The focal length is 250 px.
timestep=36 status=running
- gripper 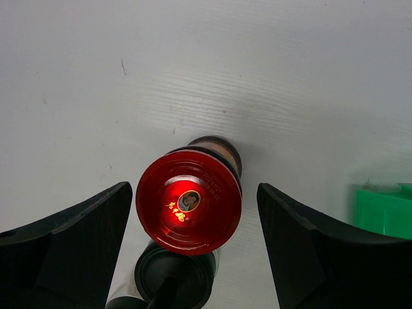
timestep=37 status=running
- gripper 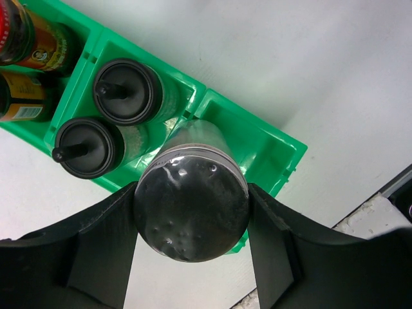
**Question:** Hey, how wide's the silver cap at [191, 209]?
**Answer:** It measures about 5.5 cm.

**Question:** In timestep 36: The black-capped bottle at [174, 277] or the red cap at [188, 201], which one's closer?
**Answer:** The red cap sits closer.

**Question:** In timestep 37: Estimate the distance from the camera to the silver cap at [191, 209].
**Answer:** I'd estimate 12.0 cm.

